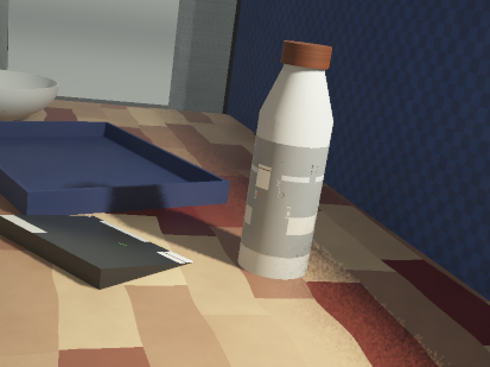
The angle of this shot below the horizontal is 14°.
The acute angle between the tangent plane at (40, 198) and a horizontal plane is 90°.
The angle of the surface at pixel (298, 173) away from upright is 0°.
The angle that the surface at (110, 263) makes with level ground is 10°.
